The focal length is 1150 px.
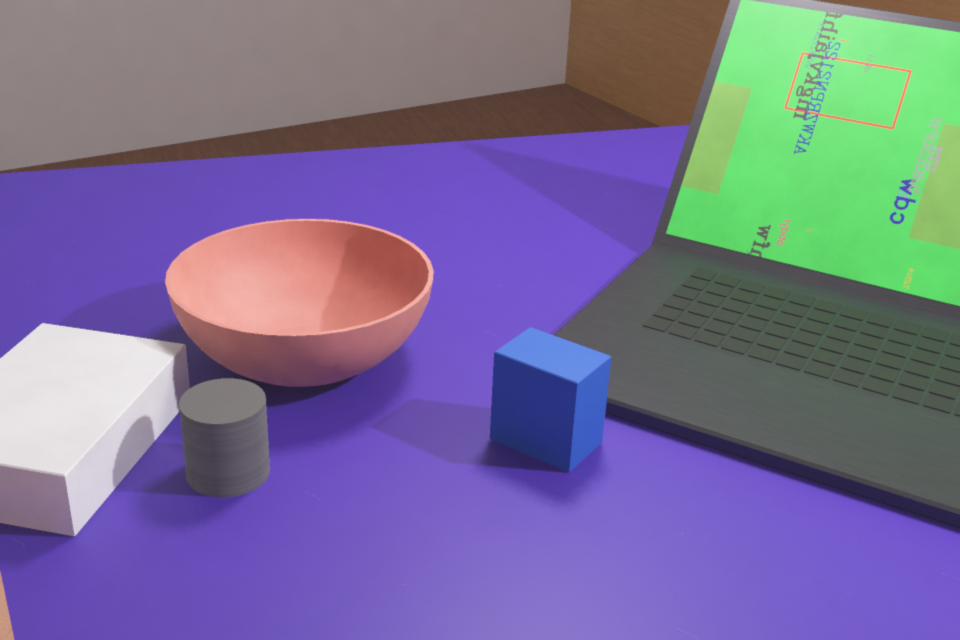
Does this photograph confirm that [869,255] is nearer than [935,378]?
No

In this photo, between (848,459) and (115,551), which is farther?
(848,459)

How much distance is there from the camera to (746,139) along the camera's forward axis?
3.003 ft

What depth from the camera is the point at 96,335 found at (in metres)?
0.707

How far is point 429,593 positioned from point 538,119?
3.333m

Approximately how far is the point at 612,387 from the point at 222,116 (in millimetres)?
2990

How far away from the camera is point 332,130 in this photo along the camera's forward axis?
142.78 inches

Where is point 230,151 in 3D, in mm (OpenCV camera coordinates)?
(-743, -502, 3426)

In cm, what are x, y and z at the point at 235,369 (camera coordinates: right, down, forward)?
(-15.0, 3.0, 70.6)

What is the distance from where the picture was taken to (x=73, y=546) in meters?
0.594

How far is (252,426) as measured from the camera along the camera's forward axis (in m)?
0.623

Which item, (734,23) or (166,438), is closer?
(166,438)

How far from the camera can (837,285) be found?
86.9 cm

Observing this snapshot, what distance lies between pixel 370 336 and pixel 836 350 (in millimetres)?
322

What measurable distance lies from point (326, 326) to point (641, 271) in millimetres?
248

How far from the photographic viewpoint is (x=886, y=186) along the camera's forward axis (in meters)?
0.867

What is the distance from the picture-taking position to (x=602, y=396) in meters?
0.674
